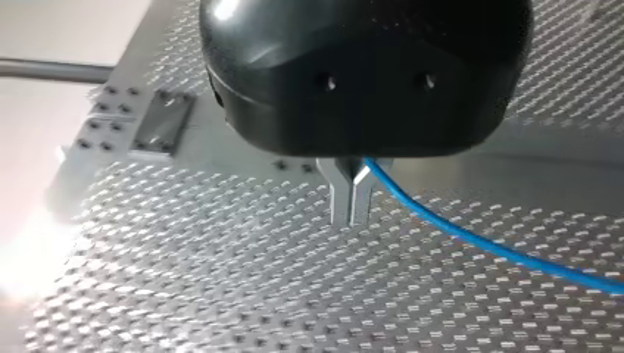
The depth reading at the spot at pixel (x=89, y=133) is 0.544 meters.
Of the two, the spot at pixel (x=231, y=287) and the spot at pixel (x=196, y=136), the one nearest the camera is the spot at pixel (x=231, y=287).
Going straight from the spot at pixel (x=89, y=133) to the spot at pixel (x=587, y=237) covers 0.562 meters.
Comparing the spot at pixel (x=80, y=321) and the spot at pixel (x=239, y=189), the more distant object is the spot at pixel (x=239, y=189).
